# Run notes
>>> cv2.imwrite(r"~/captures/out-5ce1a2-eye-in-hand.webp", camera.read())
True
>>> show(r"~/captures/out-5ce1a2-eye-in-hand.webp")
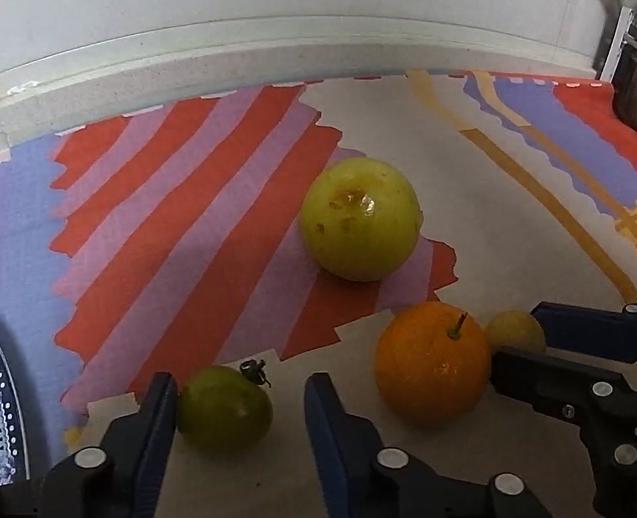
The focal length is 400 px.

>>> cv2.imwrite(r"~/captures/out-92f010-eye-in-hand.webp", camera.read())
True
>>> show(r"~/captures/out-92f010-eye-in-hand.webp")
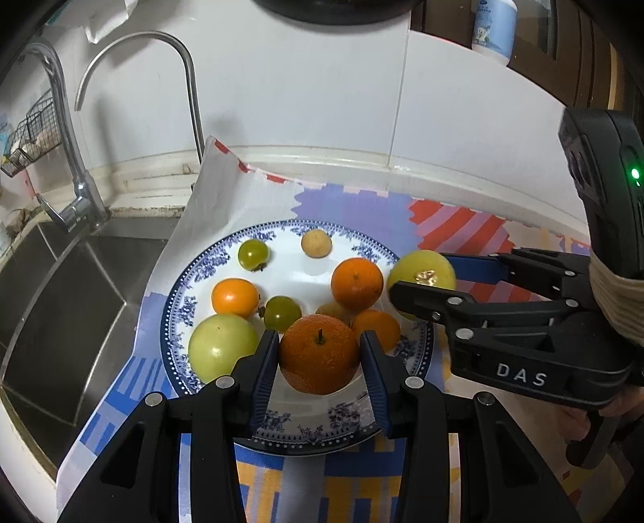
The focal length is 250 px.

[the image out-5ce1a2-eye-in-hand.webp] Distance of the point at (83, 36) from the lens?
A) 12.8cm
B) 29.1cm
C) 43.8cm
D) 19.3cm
D
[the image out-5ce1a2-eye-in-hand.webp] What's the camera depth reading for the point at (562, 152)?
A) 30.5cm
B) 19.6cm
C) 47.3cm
A
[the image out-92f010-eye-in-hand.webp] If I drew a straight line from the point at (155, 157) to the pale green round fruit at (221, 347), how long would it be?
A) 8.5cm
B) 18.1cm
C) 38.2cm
C
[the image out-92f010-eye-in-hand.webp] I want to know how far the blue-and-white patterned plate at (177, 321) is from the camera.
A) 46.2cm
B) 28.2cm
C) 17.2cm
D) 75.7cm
C
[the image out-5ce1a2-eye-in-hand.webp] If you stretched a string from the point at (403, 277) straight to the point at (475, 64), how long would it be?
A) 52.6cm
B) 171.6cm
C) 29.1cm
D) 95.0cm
C
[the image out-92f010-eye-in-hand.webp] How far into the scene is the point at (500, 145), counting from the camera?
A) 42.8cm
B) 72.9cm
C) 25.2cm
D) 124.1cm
C
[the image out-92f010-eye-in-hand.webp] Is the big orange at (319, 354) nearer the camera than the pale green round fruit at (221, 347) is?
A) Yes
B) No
A
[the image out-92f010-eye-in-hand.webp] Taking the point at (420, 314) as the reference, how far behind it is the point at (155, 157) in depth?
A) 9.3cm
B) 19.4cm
B
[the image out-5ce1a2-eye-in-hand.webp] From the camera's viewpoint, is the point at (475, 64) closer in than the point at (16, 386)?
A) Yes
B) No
B
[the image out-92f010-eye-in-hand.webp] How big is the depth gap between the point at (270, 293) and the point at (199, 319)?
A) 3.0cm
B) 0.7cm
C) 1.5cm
A
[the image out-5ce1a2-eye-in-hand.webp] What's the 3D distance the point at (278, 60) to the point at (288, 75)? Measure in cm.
1.5cm
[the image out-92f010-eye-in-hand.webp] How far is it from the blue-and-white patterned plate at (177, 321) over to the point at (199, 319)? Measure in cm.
1.9cm
